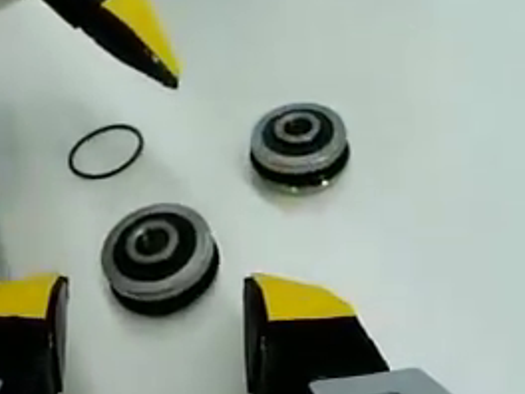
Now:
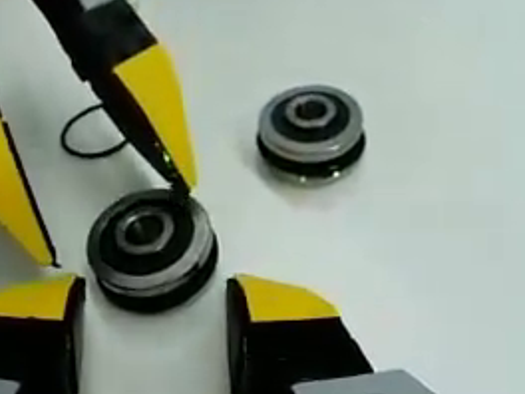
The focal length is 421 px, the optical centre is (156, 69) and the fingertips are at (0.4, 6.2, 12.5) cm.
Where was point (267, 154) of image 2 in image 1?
[259, 168]
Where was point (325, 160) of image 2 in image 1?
[313, 171]
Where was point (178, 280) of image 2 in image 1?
[183, 285]
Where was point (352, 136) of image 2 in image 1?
[337, 148]
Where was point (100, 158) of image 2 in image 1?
[106, 177]
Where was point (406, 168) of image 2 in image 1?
[390, 174]
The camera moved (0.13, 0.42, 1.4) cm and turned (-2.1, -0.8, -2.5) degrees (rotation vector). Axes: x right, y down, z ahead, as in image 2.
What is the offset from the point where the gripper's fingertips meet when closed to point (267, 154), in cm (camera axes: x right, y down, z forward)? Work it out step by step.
Match in image 1: (259, 168)
Lens distortion: small
Without the rotation = (259, 168) rotated by (2.1, 0.8, 2.5) degrees = (260, 157)
Disparity in x = 260 - 267 = -7 px, too small to triangulate
Depth by eye ≈ 15.6 cm
Right of the camera ≈ 4.3 cm
Down from the camera ≈ 3.3 cm
From the fingertips = (right, down, depth) - fingertips = (4.3, 3.3, 15.6) - (0.4, 6.2, 12.5) = (3.9, -2.9, 3.1) cm
Would closing now pinch that exact spot? no
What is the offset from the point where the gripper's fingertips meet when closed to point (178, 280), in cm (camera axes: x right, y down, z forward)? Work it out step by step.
Match in image 1: (183, 285)
Lens distortion: too large to triangulate
Depth by eye ≈ 11.4 cm
Right of the camera ≈ 0.7 cm
Down from the camera ≈ 6.3 cm
From the fingertips = (right, down, depth) - fingertips = (0.7, 6.3, 11.4) - (0.4, 6.2, 12.5) = (0.3, 0.1, -1.1) cm
Would closing now pinch that exact spot? yes
